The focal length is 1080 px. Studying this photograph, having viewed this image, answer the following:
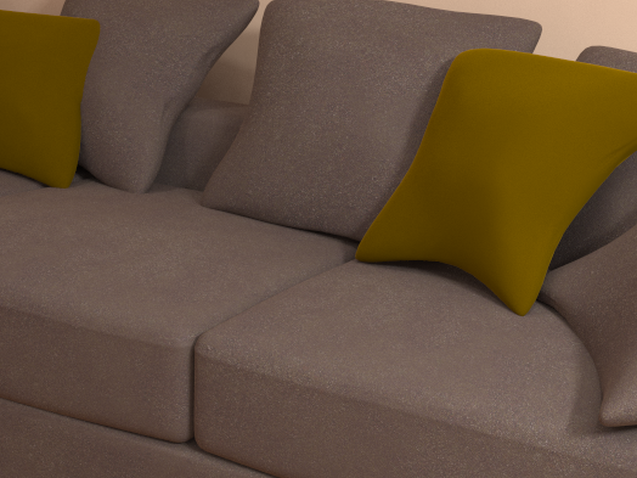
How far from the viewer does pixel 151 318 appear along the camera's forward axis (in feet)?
6.80

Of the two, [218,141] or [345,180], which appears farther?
[218,141]

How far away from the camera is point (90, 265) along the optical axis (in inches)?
90.4

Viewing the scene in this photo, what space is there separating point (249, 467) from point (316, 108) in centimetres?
96

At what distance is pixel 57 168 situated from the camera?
303 cm

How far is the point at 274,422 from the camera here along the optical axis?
6.37ft

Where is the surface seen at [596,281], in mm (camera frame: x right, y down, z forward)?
(518, 79, 1979)

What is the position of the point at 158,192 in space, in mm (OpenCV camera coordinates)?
(-439, -126, 3030)

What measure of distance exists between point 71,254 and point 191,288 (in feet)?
1.01

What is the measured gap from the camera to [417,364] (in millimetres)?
1877

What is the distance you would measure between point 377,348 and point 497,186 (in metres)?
0.43

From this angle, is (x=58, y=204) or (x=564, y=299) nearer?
(x=564, y=299)

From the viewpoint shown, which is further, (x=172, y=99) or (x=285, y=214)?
(x=172, y=99)

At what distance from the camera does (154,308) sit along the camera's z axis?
6.93 ft

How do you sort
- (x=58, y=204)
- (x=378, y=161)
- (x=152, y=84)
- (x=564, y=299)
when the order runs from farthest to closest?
(x=152, y=84) → (x=58, y=204) → (x=378, y=161) → (x=564, y=299)

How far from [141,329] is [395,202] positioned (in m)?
0.66

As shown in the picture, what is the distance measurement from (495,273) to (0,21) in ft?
5.90

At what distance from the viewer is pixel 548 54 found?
3032 mm

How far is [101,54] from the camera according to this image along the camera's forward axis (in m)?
3.12

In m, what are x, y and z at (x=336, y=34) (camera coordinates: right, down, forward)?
(0.05, -0.50, 2.69)

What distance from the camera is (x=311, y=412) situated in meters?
1.90

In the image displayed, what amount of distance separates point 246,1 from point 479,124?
1.11 metres

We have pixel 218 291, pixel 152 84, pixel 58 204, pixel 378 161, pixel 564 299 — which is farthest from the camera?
pixel 152 84
